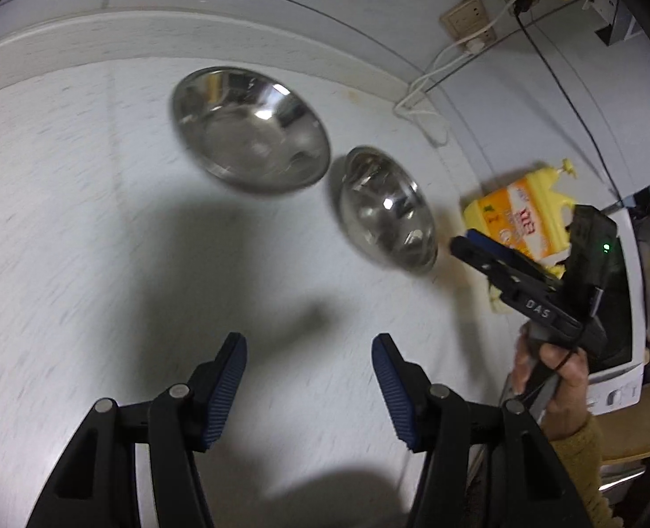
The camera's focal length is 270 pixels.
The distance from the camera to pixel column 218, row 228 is 15.8 cm.
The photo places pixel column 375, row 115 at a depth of 36.1 cm.
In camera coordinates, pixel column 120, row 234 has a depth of 11.8 cm.
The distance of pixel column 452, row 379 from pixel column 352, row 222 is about 21.5 cm.
